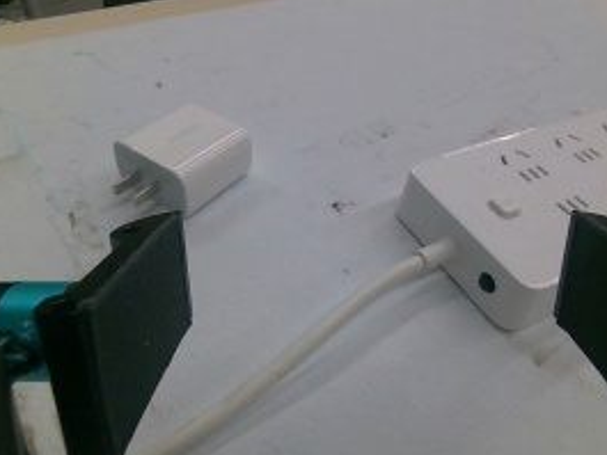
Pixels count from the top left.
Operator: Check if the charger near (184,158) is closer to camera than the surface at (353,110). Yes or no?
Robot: yes
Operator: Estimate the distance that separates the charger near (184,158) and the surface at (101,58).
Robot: 16.4cm
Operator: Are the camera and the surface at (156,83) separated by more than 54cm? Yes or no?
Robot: no
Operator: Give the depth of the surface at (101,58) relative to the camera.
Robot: 34.9cm
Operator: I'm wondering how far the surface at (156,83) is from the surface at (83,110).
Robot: 5.2cm
